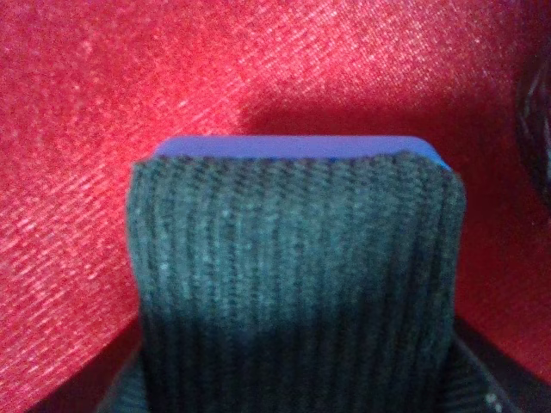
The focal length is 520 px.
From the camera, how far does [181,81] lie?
0.127 m

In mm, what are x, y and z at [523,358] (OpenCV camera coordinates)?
(74, 45, 160)

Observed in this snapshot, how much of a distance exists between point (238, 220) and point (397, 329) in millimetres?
34

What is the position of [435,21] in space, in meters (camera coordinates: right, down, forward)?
(0.038, -0.047, 0.131)

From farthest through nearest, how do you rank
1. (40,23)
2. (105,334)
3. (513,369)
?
(105,334), (40,23), (513,369)

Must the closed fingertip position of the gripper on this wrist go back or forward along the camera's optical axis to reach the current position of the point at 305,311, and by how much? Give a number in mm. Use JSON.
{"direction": "back", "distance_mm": 33}

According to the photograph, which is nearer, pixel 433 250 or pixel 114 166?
pixel 433 250

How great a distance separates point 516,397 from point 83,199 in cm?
10.5

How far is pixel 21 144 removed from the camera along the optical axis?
0.127 meters

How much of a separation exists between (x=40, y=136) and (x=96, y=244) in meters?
0.030

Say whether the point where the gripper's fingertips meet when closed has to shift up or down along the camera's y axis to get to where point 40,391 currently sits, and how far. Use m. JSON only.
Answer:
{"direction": "down", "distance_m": 0.020}

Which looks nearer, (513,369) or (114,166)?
(513,369)

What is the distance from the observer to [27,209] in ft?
0.431

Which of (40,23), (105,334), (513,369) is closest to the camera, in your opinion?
(513,369)

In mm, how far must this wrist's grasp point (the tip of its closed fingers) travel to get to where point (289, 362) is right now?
30

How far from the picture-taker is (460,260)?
150 millimetres

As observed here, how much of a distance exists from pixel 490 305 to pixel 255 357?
0.294ft

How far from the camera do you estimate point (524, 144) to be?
0.413ft

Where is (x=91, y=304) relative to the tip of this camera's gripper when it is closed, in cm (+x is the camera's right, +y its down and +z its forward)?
(-5.3, -0.5, 1.6)

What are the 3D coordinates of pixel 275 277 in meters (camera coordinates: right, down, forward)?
(-0.001, 0.012, 0.089)

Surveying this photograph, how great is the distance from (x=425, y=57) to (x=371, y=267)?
68 mm

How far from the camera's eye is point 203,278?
8.9 centimetres

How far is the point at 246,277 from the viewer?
0.089m

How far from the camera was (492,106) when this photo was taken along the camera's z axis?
13.8cm

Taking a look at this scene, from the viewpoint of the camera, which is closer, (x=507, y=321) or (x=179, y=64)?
(x=179, y=64)

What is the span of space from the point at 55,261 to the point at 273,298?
0.073 meters

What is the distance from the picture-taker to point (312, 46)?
0.423 feet
